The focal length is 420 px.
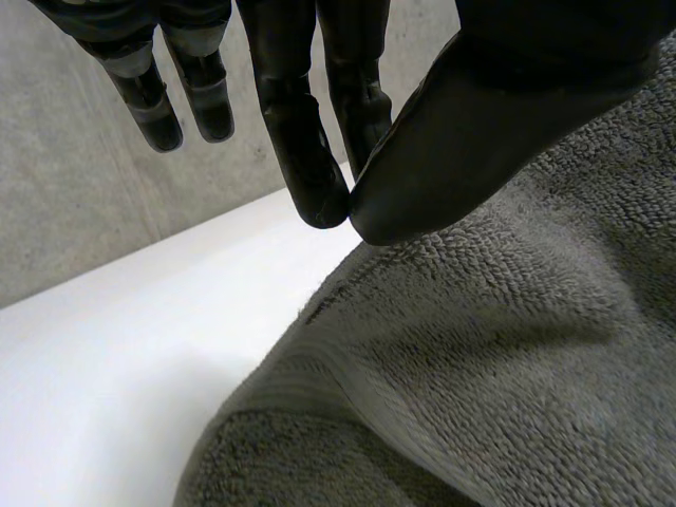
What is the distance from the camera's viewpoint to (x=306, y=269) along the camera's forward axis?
45.7 centimetres

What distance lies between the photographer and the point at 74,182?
0.546 m

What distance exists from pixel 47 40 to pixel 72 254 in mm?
266

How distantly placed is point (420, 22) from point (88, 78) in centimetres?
71.4

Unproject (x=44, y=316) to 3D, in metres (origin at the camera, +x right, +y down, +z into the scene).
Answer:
(-0.335, 0.068, 0.467)

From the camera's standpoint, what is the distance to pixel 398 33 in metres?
0.893

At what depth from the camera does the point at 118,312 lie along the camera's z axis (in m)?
0.441

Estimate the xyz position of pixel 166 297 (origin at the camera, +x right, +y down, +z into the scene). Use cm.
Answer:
(-18.8, 4.4, 45.0)

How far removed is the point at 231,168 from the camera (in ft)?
2.268

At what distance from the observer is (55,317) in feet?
1.515

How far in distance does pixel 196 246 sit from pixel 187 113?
212 mm

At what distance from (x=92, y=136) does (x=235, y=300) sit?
332mm

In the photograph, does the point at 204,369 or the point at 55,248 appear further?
the point at 55,248

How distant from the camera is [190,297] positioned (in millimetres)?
440

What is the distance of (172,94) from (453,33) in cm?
74.0

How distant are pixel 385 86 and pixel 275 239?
520 mm

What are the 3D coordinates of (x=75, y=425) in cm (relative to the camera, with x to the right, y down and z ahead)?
(-18.8, 12.0, 29.3)

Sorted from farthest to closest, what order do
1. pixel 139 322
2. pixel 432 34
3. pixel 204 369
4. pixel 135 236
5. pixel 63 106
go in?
1. pixel 432 34
2. pixel 135 236
3. pixel 63 106
4. pixel 139 322
5. pixel 204 369

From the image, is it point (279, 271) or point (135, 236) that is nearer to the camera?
point (279, 271)

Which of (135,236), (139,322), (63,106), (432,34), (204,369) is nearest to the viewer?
(204,369)

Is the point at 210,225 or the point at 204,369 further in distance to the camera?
the point at 210,225

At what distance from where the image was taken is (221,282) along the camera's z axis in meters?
0.462

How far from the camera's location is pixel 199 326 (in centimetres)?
38.4
